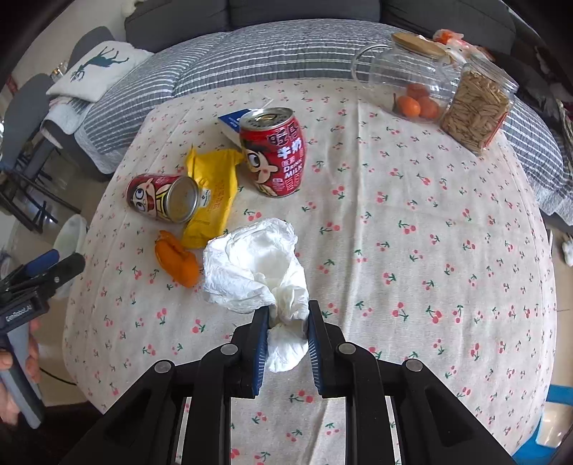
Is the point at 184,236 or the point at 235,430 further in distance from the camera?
the point at 184,236

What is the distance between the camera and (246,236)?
0.12m

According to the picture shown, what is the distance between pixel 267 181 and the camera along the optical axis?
20.7 centimetres

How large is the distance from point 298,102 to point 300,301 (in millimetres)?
314

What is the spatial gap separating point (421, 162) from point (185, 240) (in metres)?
0.29

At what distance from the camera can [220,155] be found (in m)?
0.23

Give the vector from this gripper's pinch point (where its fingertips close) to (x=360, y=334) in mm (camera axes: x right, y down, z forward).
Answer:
(57, 31, 33)

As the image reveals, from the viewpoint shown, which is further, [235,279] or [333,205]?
[333,205]

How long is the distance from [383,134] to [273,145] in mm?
171

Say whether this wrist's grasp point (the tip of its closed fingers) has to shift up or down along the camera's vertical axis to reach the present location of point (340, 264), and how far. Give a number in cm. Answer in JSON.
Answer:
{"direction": "up", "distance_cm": 2.5}

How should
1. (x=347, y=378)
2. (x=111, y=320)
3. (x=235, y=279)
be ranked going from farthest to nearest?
(x=111, y=320)
(x=235, y=279)
(x=347, y=378)

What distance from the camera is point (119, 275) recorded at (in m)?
0.22

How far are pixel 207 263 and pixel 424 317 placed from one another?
0.18 meters

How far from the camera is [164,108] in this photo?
0.35 meters

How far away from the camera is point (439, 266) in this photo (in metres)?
0.17

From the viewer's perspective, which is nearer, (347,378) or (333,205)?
(347,378)

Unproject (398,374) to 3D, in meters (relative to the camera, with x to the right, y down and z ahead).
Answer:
(0.040, 0.044, 0.063)

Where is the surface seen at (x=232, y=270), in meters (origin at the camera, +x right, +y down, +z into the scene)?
(-0.028, 0.010, 0.109)

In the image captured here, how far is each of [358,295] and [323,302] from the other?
31mm

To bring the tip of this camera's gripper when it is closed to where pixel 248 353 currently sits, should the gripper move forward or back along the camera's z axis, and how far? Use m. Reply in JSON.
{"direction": "back", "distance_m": 0.054}

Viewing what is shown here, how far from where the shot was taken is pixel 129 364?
0.17 meters

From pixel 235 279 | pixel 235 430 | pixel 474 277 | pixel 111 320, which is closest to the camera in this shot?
pixel 235 279

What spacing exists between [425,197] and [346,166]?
9.6 cm

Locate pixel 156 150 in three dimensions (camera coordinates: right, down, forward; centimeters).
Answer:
(-22.2, -17.2, 29.5)

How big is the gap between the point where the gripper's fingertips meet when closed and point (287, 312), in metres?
0.02

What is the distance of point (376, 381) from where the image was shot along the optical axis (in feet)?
0.19

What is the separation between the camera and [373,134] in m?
0.24
